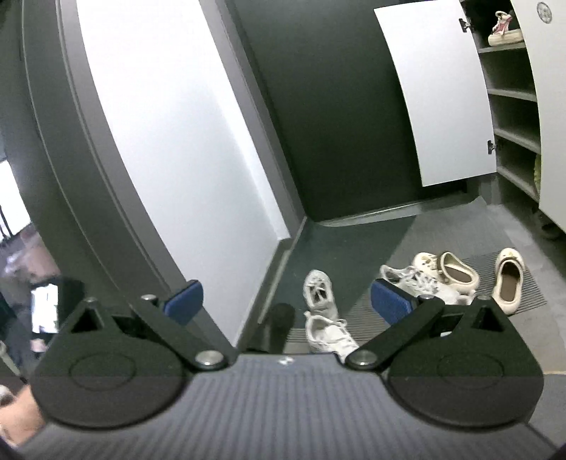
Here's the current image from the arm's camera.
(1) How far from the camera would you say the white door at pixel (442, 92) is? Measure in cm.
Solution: 81.0 centimetres
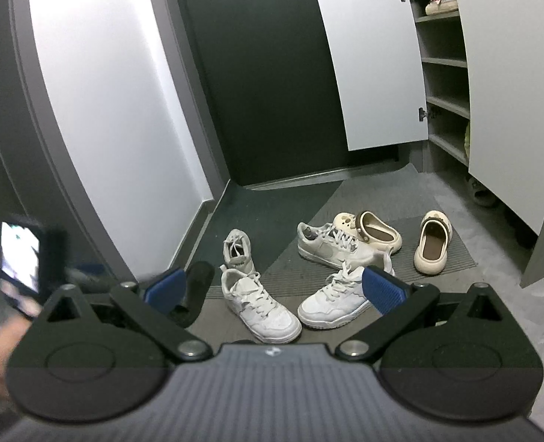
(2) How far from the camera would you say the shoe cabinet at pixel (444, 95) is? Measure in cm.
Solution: 90.5 centimetres
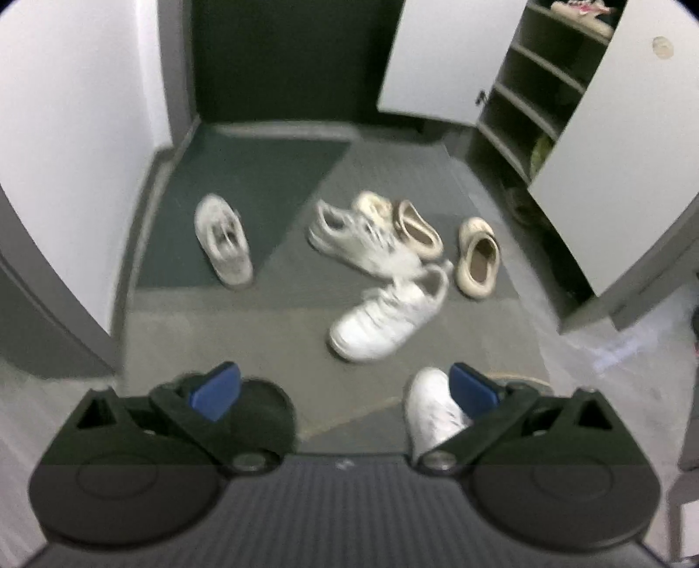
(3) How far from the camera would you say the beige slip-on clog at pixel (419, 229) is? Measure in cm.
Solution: 79.9 centimetres
